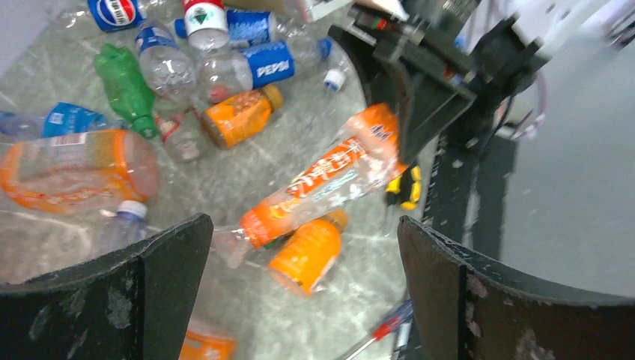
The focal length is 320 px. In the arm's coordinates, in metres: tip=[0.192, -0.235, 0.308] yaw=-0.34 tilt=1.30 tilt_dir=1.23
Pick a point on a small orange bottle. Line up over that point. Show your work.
Small orange bottle: pixel (305, 259)
Spot straight below the gripper: (307, 281)
Gap right in the picture ≈ -0.003 m
Gap up in the picture ≈ 0.024 m
Picture right, in the arm's axes = (cos(yaw), sin(yaw)) = (cos(-0.34), sin(-0.34)) = (0.943, -0.333)
Picture up, in the arm's axes = (-sin(yaw), cos(yaw)) = (0.333, 0.943)
Move = gap right * picture right + gap up * picture up = -0.003 * (0.943, -0.333) + 0.024 * (0.333, 0.943) = (0.005, 0.024) m
New position = tip + move = (0.192, -0.235) + (0.005, 0.024) = (0.197, -0.211) m
Distance to move = sqrt(0.005^2 + 0.024^2) = 0.025 m
Lined up before the move (within 0.02 m)? 0.025 >= 0.02, so no
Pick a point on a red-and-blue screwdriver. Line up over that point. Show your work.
Red-and-blue screwdriver: pixel (402, 315)
Spot straight below the gripper: (307, 281)
Gap right in the picture ≈ 0.119 m
Gap up in the picture ≈ -0.034 m
Picture right, in the arm's axes = (cos(yaw), sin(yaw)) = (cos(-0.34), sin(-0.34)) = (0.943, -0.333)
Picture up, in the arm's axes = (-sin(yaw), cos(yaw)) = (0.333, 0.943)
Move = gap right * picture right + gap up * picture up = 0.119 * (0.943, -0.333) + (-0.034) * (0.333, 0.943) = (0.101, -0.072) m
New position = tip + move = (0.192, -0.235) + (0.101, -0.072) = (0.293, -0.307) m
Distance to move = sqrt(0.101^2 + (-0.072)^2) = 0.124 m
Lined up before the move (within 0.02 m)? 0.124 >= 0.02, so no
